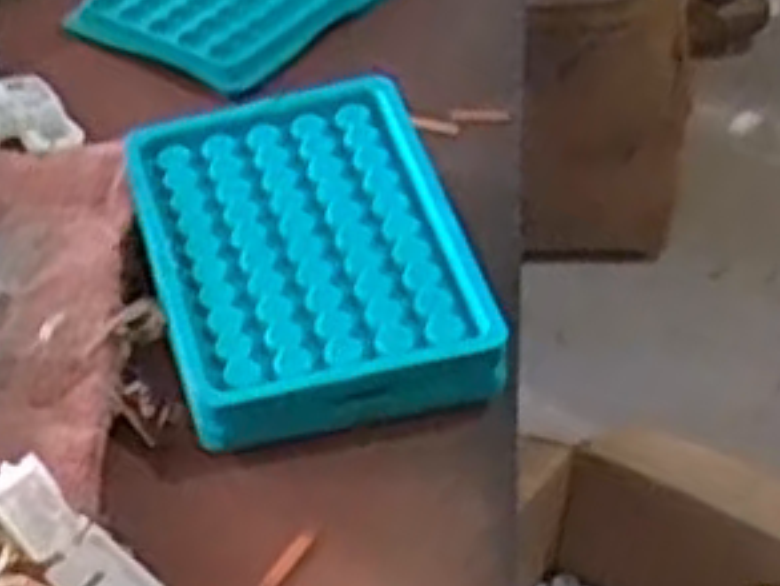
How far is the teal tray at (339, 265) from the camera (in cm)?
51.3
